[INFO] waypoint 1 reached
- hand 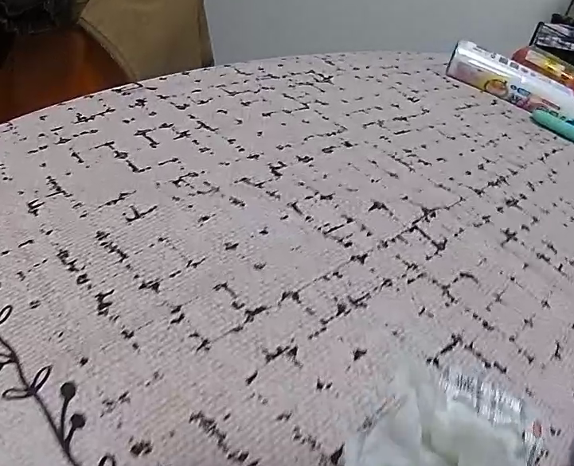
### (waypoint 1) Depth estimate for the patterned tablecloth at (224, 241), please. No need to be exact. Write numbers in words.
Twenty-three centimetres.

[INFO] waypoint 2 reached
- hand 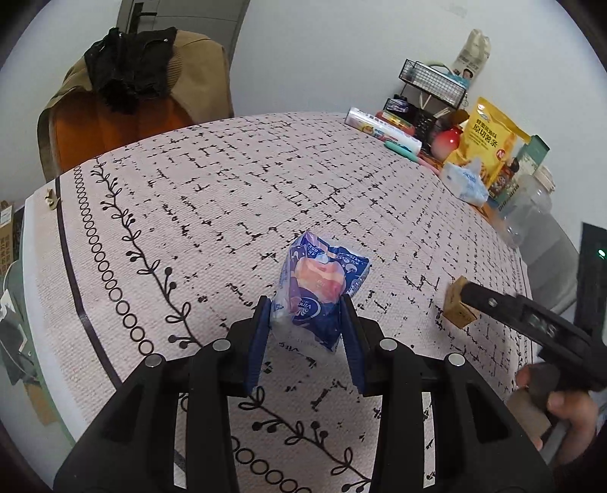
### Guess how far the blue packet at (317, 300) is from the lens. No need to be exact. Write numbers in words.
Eleven centimetres.

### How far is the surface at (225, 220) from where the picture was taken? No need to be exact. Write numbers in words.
Twenty centimetres.

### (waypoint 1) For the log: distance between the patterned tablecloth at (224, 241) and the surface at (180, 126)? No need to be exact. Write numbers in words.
Twelve centimetres.

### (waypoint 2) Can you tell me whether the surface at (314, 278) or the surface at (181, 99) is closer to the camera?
The surface at (314, 278).

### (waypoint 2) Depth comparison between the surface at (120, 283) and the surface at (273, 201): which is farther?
The surface at (273, 201).

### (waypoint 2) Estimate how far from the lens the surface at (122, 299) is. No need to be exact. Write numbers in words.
Twelve centimetres.

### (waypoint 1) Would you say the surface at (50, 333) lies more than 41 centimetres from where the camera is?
No.

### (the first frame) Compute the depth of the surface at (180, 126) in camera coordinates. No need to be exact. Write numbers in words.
Thirty-one centimetres.

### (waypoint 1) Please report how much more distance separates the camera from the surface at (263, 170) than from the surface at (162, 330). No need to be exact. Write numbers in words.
Ten centimetres.

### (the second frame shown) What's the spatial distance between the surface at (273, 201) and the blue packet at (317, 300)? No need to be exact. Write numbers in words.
Fourteen centimetres.

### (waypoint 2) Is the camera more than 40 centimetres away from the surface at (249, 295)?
No.

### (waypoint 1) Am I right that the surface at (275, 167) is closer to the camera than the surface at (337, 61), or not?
Yes.

